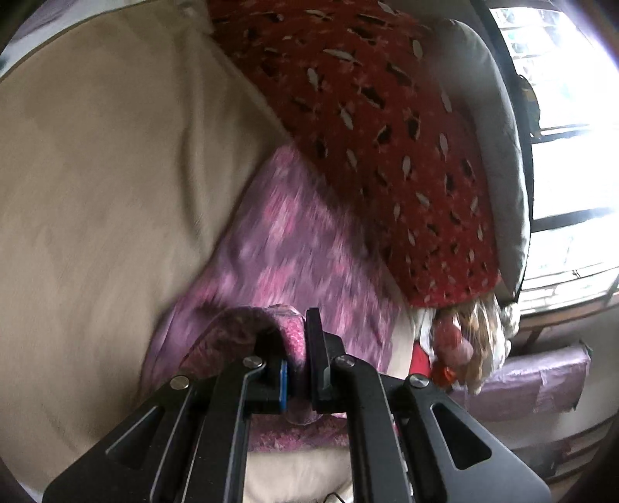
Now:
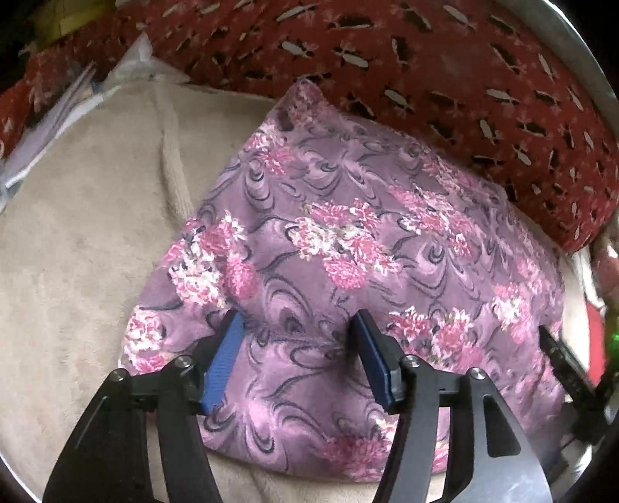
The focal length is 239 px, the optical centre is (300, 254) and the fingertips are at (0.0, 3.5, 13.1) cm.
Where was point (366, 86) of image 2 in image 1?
[337, 137]
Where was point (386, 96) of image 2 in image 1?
[345, 152]
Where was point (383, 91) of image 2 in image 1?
[346, 148]
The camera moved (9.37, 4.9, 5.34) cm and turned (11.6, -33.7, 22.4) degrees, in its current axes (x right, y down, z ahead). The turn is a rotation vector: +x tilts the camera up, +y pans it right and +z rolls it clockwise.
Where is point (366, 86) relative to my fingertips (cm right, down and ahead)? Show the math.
Match in image 1: (337, 137)
Lens distortion: too large to triangulate
Depth ~ 22.7 cm
Right of the camera ~ 8.0 cm
Down from the camera ~ -20.1 cm
Offset = (right, down, depth) - fingertips = (8.0, -20.1, 22.7) - (0.0, 3.5, 13.1) = (8.0, -23.6, 9.6) cm
Between the fingers? no
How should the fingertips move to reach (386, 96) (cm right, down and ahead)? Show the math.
Match in image 1: (345, 152)
Lens distortion: too large to triangulate
Depth ~ 22.9 cm
Right of the camera ~ 10.4 cm
Down from the camera ~ -19.2 cm
Offset = (right, down, depth) - fingertips = (10.4, -19.2, 22.9) - (0.0, 3.5, 13.1) = (10.4, -22.7, 9.8) cm
Between the fingers? no
